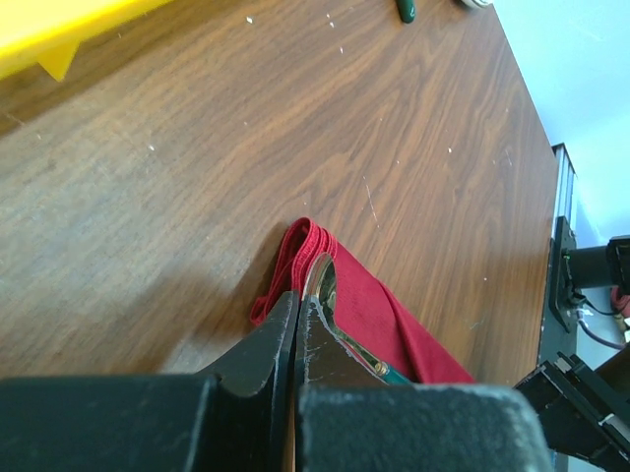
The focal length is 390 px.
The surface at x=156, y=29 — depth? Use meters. 0.185 m
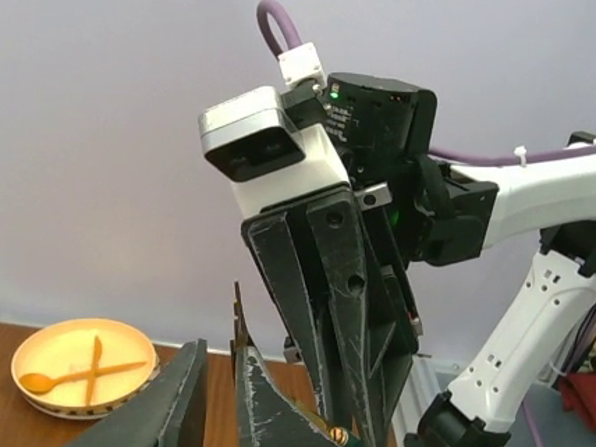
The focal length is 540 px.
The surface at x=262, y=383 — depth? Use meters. 0.111 m
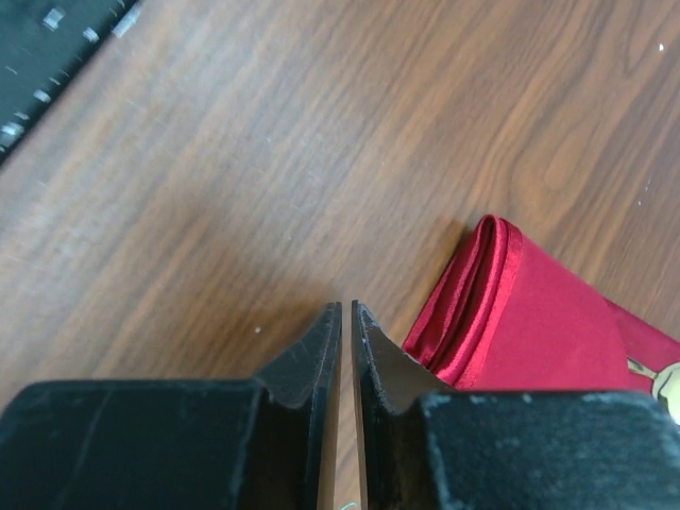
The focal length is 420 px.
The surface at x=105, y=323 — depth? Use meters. 0.129 m
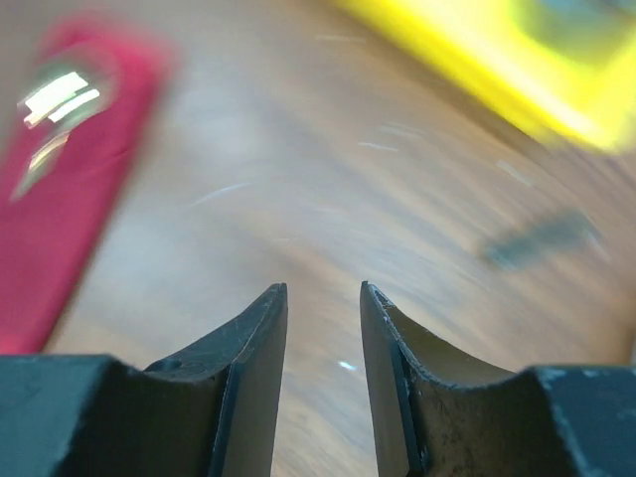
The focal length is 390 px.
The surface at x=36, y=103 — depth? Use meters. 0.279 m
